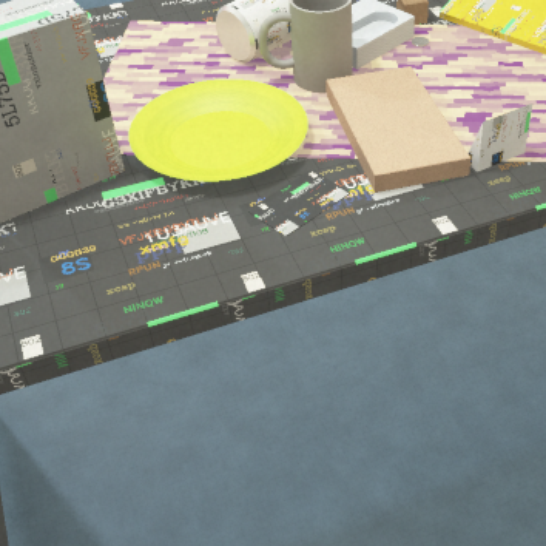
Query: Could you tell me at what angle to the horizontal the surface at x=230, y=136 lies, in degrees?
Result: Roughly 0°
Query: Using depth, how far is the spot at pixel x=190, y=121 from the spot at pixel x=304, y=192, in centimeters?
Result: Roughly 17 centimeters
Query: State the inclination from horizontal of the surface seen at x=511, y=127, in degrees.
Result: Roughly 90°
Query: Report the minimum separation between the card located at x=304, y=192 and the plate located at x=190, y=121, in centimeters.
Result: Roughly 2 centimeters
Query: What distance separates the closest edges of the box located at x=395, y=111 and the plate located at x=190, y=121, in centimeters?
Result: Roughly 4 centimeters
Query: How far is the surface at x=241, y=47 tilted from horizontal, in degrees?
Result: Roughly 90°
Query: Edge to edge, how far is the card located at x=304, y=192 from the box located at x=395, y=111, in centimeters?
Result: Roughly 2 centimeters
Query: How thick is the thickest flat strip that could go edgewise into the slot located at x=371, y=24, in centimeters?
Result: Roughly 4 centimeters
